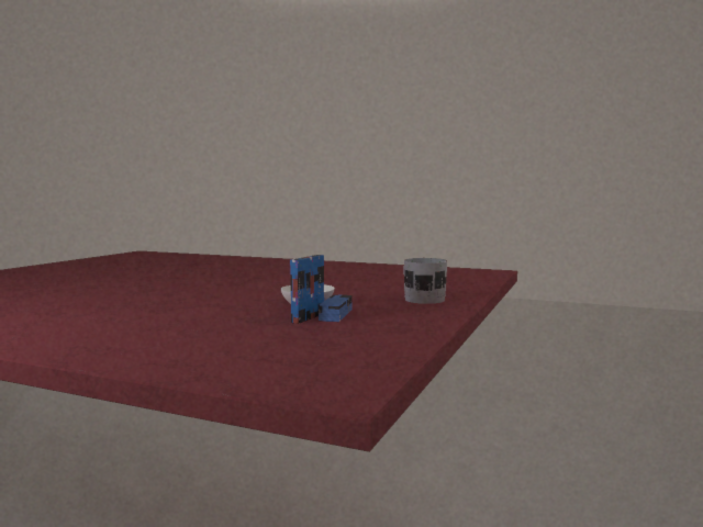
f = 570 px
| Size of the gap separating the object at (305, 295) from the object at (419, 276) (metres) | 0.18 |
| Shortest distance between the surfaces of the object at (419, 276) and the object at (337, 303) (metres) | 0.12 |
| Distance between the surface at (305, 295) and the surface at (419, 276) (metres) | 0.24 |
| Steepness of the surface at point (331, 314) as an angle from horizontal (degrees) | 90 |
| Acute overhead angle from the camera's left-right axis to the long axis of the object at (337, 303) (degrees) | 77 |
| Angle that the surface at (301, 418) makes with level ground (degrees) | 90 |
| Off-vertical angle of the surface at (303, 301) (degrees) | 0 |
